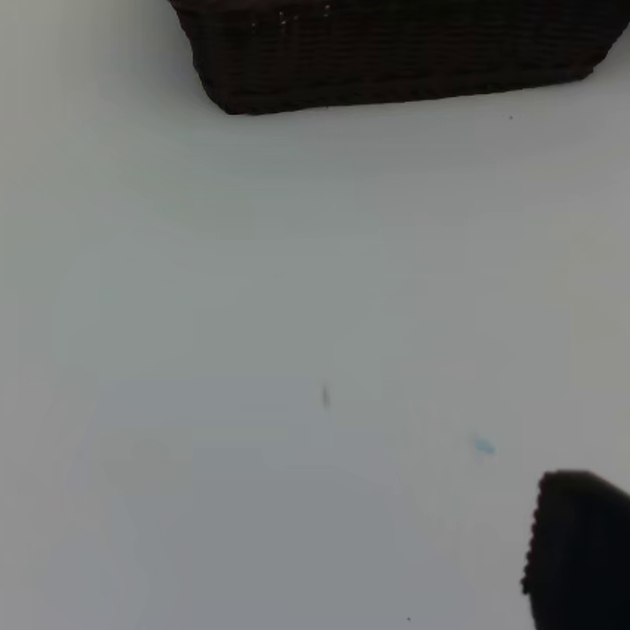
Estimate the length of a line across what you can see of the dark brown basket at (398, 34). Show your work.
Actual span ≈ 23.6 cm
Edges: (180, 21), (627, 21)
Span in the image = 627 - 180 = 447 px
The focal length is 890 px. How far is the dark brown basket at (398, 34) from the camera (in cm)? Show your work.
Distance = focal length · actual span / span in the image = 890 · 23.6 / 447 = 47.0 cm
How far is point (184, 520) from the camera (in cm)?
36.9
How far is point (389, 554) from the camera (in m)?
0.360
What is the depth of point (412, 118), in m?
0.521
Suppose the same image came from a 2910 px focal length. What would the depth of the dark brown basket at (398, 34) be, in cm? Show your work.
Distance = focal length · actual span / span in the image = 2910 · 23.6 / 447 = 153.6 cm
